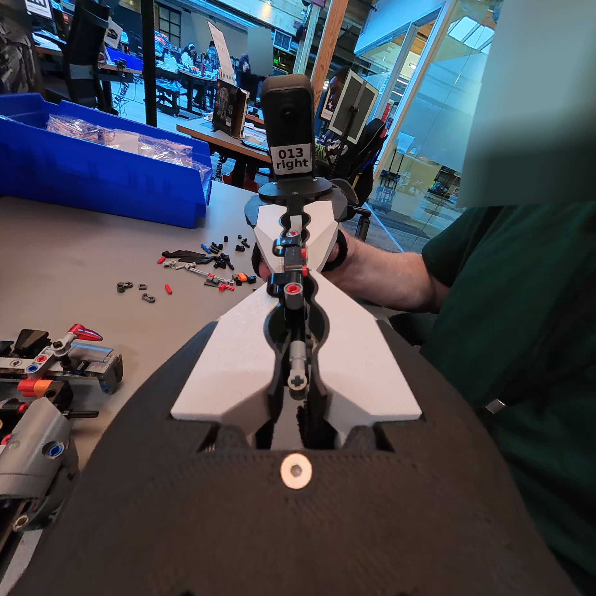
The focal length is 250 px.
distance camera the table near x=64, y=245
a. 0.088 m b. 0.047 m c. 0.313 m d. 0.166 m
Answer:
c.
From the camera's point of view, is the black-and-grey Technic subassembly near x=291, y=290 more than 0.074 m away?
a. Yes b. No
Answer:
a.
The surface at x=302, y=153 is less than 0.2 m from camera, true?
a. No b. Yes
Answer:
a.
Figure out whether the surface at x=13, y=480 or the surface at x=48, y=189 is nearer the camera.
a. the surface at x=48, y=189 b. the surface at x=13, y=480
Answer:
b.
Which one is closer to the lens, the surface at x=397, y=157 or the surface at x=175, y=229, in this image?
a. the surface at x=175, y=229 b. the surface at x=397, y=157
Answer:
a.
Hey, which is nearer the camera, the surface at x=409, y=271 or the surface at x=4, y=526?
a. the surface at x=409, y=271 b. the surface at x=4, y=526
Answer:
b.
